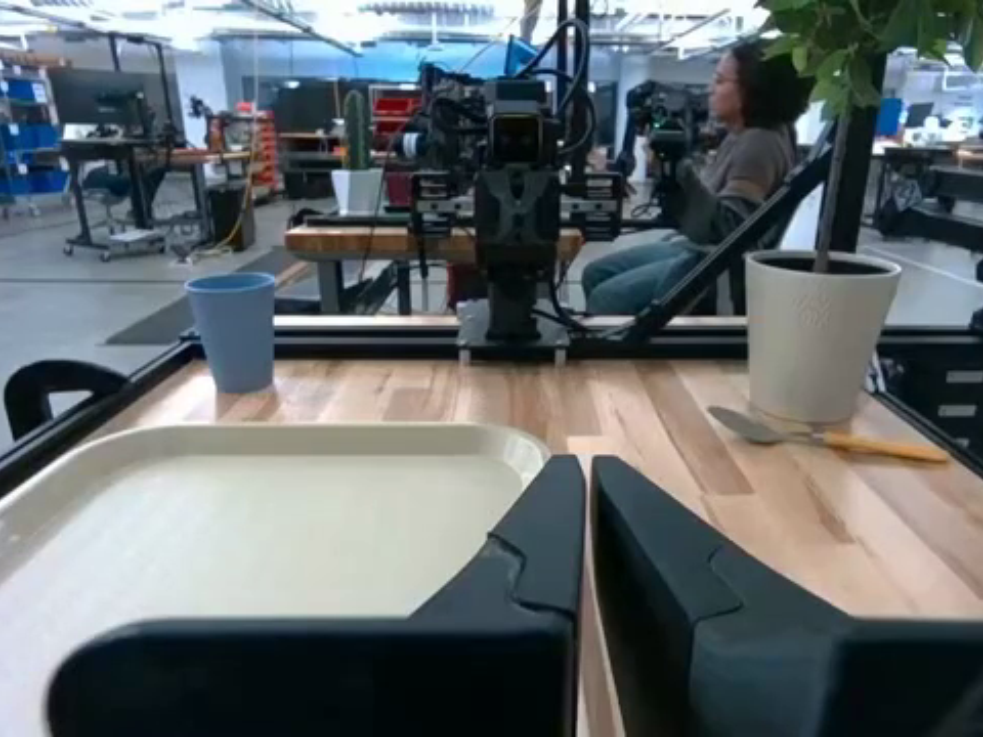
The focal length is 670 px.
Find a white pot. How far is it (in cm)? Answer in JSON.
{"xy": [816, 314], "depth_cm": 56.7}
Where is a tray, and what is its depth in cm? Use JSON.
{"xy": [189, 521], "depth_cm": 44.5}
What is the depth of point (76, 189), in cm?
482.9
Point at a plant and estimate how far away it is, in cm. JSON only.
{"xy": [357, 162], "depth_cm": 188.1}
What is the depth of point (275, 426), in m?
0.54
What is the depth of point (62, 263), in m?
4.74
